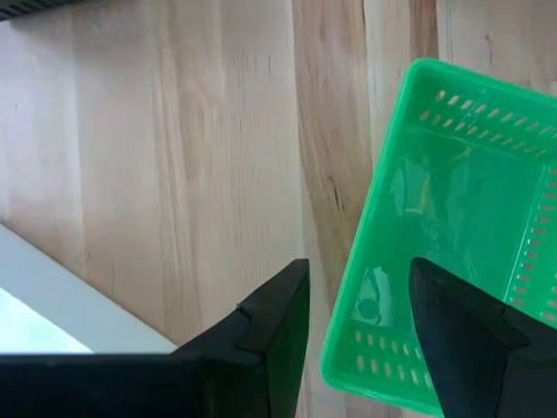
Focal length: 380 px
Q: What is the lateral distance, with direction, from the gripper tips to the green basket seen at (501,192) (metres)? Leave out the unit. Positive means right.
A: +0.092
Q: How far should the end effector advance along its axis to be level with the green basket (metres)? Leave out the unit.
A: 0.119
